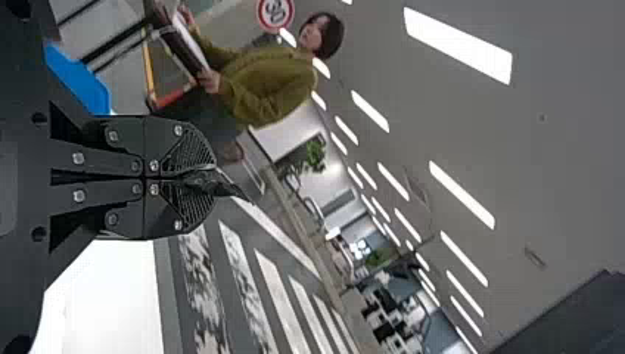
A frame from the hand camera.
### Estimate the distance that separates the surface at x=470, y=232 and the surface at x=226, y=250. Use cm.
about 387 cm

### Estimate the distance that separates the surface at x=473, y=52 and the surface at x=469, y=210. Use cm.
about 269 cm

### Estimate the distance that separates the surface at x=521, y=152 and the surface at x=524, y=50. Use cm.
about 99 cm

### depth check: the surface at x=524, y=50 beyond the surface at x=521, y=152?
no

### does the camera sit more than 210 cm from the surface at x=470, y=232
yes

